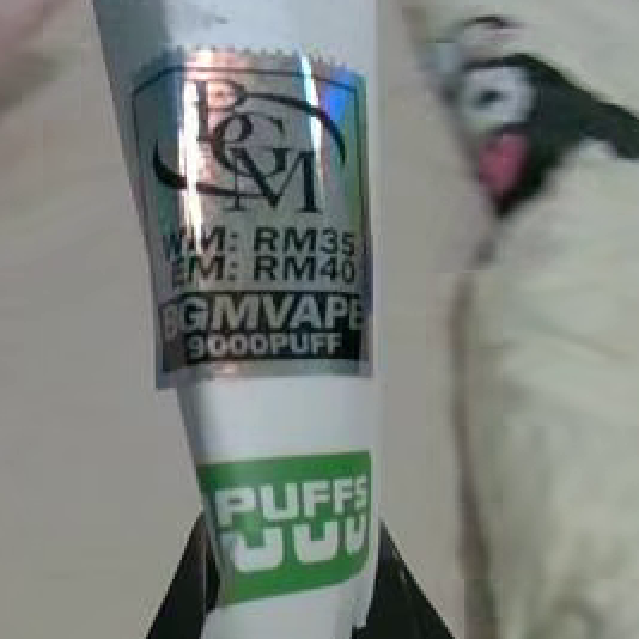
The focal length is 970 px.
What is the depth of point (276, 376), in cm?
7.0
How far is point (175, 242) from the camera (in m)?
0.073
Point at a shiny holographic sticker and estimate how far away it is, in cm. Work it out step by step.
Position in the image: (252, 137)
Edge pixels: (142, 219), (367, 208)
Apparent size = √((367 - 142)² + (219 - 208)²) = 225 px
Real size ≈ 1.8 cm
Depth = focal length · real size / apparent size = 970 · 1.8 / 225 = 7.8 cm
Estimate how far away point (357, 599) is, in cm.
7.1
